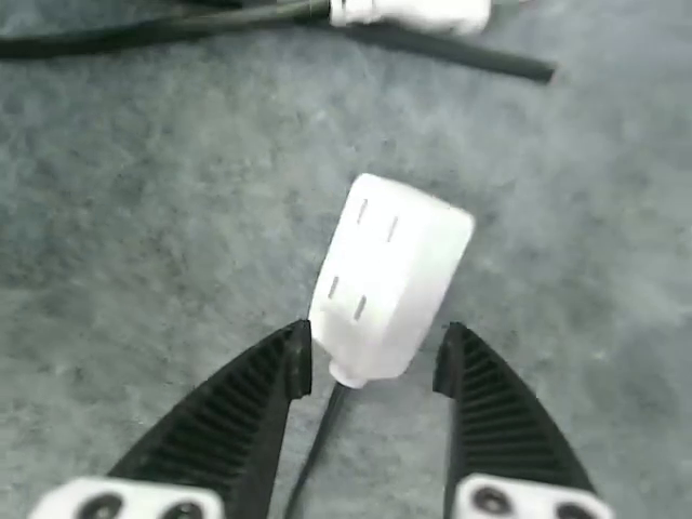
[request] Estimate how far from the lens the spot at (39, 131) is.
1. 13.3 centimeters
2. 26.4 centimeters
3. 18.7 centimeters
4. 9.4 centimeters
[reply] 1. 13.3 centimeters
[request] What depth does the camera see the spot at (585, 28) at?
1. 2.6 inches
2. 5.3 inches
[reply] 2. 5.3 inches
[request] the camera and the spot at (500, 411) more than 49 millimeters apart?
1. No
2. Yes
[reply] 2. Yes
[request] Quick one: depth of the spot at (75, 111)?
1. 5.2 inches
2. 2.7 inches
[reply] 1. 5.2 inches
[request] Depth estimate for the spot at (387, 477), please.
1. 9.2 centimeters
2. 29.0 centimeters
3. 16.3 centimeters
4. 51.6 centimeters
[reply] 3. 16.3 centimeters
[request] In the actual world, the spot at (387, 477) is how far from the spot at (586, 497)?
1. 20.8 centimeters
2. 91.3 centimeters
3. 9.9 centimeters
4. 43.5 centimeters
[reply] 3. 9.9 centimeters
